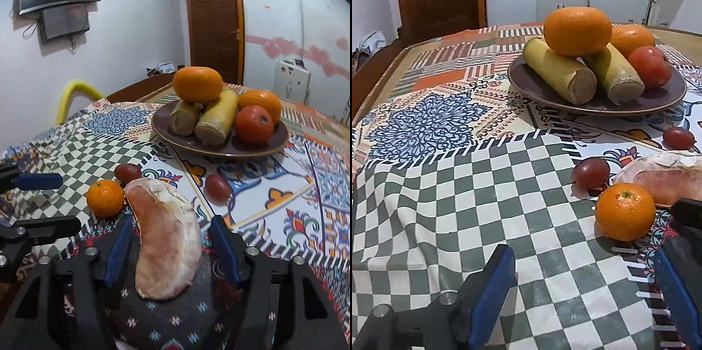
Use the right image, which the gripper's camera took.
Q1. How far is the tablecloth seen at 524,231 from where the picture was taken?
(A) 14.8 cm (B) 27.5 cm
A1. A

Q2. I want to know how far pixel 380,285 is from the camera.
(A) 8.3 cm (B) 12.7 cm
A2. B

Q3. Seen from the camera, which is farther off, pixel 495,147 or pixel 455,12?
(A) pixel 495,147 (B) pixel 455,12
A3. B

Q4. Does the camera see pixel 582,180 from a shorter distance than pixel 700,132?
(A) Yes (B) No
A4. A

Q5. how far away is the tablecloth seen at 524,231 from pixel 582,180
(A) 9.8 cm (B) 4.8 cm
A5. B

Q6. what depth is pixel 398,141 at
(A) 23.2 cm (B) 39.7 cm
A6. A

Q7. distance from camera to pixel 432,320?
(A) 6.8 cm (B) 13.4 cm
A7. A

